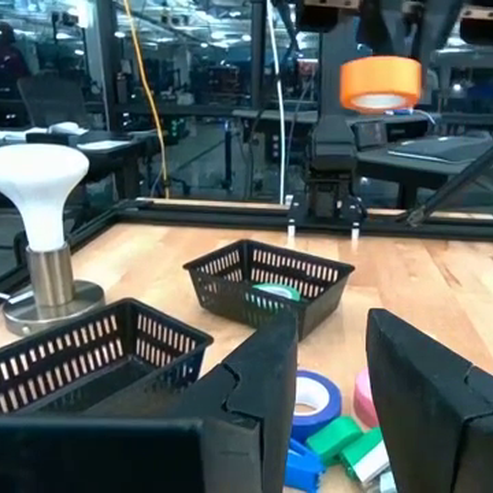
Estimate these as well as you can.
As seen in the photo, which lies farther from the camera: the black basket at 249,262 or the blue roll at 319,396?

That's the black basket.

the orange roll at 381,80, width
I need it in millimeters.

Somewhere near 40 mm.

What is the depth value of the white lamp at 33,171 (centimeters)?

Roughly 39.7 cm.

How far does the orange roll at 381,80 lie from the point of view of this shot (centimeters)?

The camera is 32.7 cm from the orange roll at 381,80.

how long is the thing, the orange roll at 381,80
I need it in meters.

My estimate is 0.059 m.

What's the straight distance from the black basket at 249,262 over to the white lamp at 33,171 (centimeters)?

It's about 26.1 cm.

